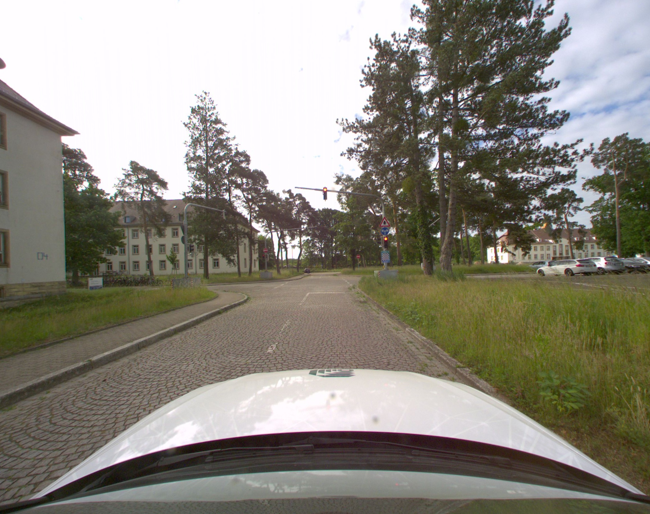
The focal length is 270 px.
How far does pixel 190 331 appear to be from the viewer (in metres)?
7.52

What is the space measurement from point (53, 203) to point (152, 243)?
147ft

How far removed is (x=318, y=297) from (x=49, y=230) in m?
19.9

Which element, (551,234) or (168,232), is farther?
(551,234)

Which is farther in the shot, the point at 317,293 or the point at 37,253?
the point at 37,253

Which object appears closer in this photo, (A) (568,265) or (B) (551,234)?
(A) (568,265)

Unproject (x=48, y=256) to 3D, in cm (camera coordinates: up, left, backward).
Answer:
(1, 1893, -1894)

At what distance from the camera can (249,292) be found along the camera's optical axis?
2010 cm

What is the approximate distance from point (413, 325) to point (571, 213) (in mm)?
99361

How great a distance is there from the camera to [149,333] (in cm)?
666

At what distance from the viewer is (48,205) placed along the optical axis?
62.9 ft

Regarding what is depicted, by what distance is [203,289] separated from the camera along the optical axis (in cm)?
1601

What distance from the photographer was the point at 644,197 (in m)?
61.5

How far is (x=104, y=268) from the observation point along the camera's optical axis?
198 ft

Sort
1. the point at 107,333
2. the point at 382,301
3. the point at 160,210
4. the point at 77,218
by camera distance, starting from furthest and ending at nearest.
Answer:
the point at 160,210 > the point at 77,218 > the point at 382,301 > the point at 107,333

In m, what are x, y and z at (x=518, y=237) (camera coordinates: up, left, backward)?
(2.63, -27.40, -38.30)

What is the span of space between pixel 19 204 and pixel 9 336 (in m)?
17.9

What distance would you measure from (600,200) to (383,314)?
299ft

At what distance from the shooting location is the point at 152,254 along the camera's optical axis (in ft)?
198

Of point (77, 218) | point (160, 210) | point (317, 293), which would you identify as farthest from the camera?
point (160, 210)

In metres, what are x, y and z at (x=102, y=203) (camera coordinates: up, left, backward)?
(6.24, 26.63, -33.18)

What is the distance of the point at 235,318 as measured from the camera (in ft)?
29.0

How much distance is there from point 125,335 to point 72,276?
35138 mm
